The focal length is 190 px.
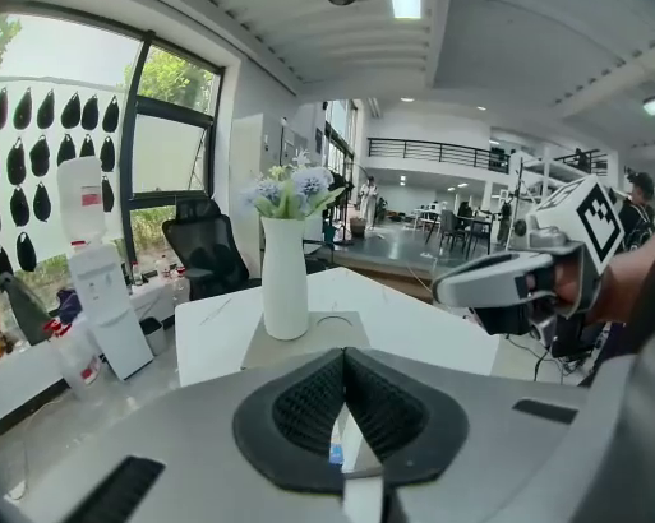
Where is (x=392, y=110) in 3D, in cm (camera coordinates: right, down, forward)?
(190.1, -461.5, 472.1)

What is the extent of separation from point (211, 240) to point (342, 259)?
1.840m

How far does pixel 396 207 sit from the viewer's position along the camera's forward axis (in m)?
5.631

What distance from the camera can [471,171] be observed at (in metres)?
4.458

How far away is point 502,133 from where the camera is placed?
367.5cm

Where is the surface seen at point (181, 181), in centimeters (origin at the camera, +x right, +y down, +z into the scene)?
(-153.0, -82.0, 168.0)

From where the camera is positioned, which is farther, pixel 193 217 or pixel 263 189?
pixel 193 217

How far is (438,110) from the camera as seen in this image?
4230 mm

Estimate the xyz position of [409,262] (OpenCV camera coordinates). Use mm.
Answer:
(1181, 11, 2634)

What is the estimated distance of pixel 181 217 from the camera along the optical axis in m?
1.134

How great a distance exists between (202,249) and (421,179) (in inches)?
228.41

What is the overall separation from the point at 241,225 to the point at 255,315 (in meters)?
1.561

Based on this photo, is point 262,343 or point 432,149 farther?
point 432,149

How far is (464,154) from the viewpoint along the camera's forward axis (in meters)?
4.391

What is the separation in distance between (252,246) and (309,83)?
263.9 cm

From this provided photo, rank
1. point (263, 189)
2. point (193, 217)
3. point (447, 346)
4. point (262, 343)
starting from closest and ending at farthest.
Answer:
point (263, 189) → point (262, 343) → point (447, 346) → point (193, 217)

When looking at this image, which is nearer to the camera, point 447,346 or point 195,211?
point 447,346

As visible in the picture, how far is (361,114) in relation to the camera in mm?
5012

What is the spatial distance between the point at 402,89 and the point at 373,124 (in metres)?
3.790

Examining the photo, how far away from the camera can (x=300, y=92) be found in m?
2.393

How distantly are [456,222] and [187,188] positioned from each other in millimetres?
4192

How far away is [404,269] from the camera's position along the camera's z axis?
2492 millimetres

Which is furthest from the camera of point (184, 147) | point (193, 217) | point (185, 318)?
point (184, 147)
